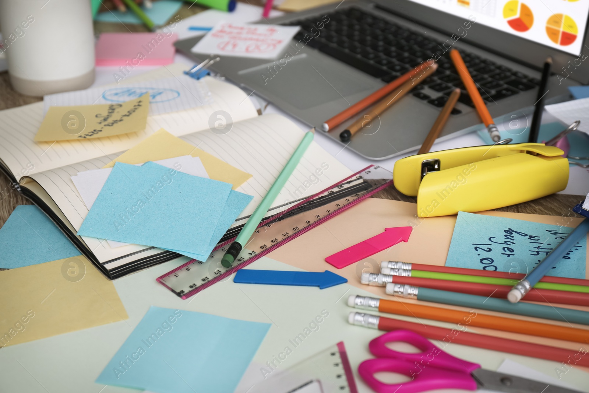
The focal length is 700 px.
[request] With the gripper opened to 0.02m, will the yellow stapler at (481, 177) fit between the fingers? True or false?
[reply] false
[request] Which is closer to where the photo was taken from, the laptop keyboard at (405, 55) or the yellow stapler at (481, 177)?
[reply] yellow stapler
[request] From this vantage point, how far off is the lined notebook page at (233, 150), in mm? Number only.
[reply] 468
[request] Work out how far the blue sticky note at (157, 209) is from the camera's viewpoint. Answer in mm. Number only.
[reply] 412
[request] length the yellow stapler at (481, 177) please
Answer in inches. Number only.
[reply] 4.1
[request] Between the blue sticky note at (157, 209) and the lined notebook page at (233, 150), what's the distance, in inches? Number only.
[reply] 3.1
